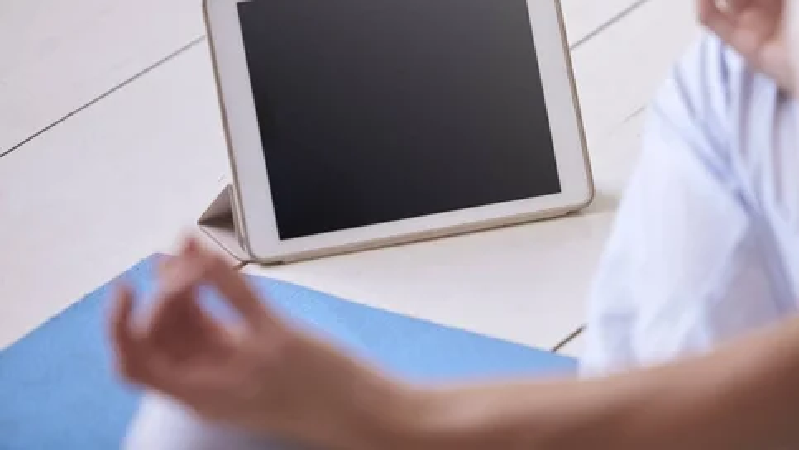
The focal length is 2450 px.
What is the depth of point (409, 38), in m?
1.66
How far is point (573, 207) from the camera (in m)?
1.66
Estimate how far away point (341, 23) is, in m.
1.66
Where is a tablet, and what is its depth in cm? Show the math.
Position in the image: (396, 100)
Edges: (224, 119), (571, 76)
Size in the image = √((571 - 224)² + (119 - 76)²) = 350 px
True size ≈ 23.5 cm
Depth = focal length × true size / size in the image = 2450 × 23.5 / 350 = 164.5 cm
